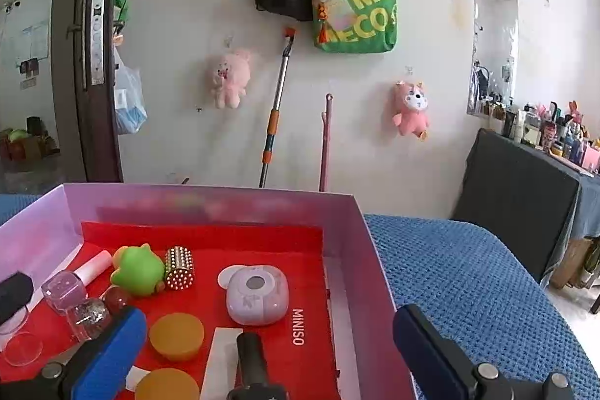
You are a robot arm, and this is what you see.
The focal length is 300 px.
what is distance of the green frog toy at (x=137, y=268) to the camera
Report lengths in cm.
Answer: Around 22.3 cm.
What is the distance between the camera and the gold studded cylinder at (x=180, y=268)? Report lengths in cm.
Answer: Around 23.6 cm.
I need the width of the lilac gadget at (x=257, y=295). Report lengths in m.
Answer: Around 0.047 m.
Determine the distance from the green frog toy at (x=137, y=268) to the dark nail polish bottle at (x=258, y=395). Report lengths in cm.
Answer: Around 14.0 cm.
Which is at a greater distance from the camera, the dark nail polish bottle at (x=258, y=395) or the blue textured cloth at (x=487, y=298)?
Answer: The blue textured cloth.
